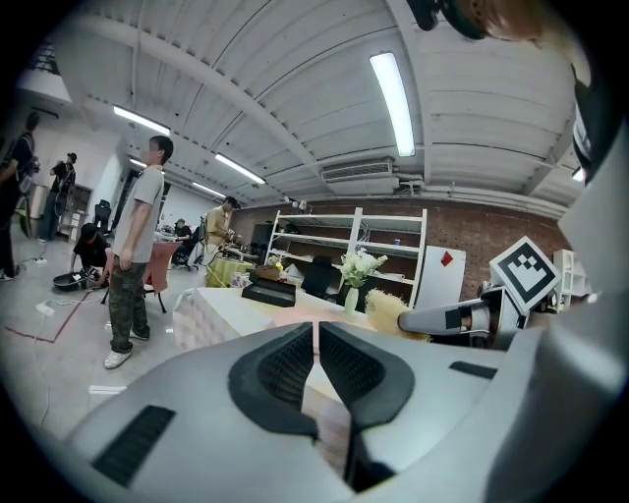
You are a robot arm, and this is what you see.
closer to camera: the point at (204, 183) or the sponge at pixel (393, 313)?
The sponge at pixel (393, 313) is closer to the camera.
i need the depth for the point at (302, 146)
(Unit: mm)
It's about 2243 millimetres away.
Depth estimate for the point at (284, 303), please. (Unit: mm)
That's 575 millimetres.
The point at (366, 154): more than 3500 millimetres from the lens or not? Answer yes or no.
No.
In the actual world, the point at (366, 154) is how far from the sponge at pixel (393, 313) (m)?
Straight line: 2.523 metres.
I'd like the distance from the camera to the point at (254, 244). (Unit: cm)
Estimated at 417.0 centimetres.
